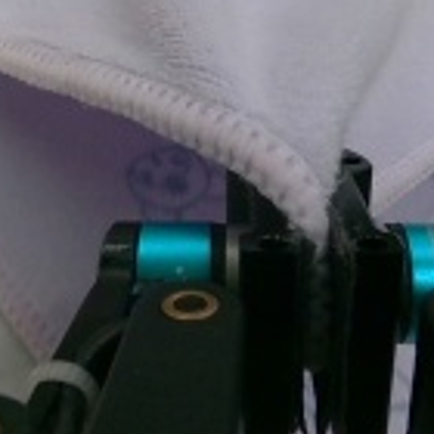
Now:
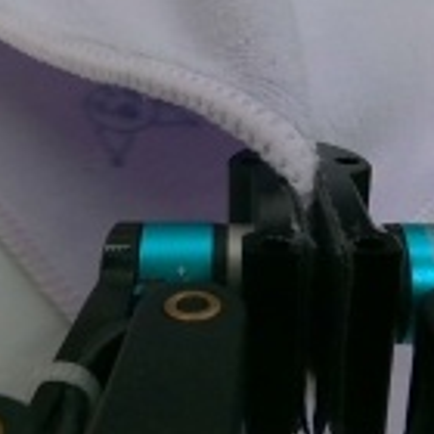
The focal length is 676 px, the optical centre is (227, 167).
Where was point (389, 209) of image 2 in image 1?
out of view
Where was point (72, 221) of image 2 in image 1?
hidden
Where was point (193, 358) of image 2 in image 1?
on the gripper
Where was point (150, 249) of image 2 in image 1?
on the gripper
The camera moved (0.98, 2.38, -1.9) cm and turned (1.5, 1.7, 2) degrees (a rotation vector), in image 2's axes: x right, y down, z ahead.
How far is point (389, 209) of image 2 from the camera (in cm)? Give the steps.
Match in image 1: out of view, so can't triangulate
Depth ≈ 17.8 cm
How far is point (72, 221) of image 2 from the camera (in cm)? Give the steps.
Match in image 1: hidden, so can't triangulate
Depth ≈ 15.5 cm
